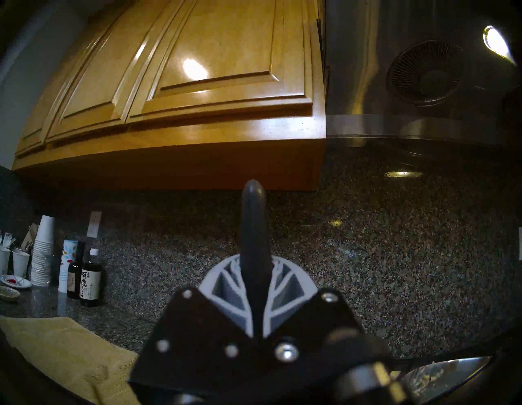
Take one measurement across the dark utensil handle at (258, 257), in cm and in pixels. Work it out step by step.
Actual size ~ 1.7 cm
Edge pixels: (240, 260), (271, 256)
Size in pixels = sqrt((271 - 240)**2 + (260 - 256)**2) = 31 px
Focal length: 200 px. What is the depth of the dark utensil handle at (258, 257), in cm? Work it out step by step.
Distance = focal length * actual size / size in pixels = 200 * 1.7 / 31 = 11.0 cm
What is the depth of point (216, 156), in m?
0.421
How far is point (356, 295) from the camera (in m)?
0.489
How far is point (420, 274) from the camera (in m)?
0.462
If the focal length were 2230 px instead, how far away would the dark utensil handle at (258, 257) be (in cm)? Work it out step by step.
Distance = focal length * actual size / size in pixels = 2230 * 1.7 / 31 = 122.3 cm
